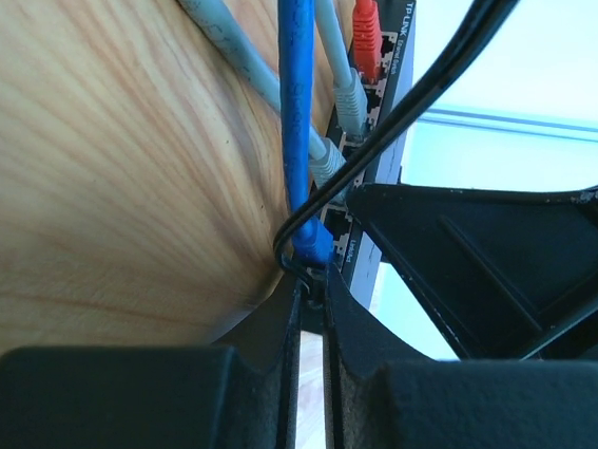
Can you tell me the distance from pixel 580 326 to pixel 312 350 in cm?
14.2

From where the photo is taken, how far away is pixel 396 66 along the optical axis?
0.18m

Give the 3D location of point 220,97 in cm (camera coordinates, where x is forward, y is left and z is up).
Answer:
(9.1, 1.7, 2.8)

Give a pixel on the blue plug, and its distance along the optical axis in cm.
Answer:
(309, 247), 13.4 cm

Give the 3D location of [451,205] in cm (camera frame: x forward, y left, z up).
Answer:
(14.0, -5.3, 0.7)

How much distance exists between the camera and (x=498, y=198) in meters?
0.13

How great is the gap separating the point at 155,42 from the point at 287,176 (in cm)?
4.8

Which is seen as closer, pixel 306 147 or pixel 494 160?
pixel 306 147

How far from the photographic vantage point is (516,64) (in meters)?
0.59

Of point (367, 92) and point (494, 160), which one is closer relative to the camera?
point (367, 92)

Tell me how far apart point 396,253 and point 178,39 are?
0.10m

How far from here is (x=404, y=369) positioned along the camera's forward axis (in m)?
0.04

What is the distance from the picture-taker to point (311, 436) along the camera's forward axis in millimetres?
291

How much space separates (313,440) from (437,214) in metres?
0.23

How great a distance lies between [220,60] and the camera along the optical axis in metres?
0.09

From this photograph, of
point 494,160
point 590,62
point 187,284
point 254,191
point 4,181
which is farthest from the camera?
point 494,160

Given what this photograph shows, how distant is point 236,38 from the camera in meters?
0.09

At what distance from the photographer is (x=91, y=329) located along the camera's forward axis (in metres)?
0.07
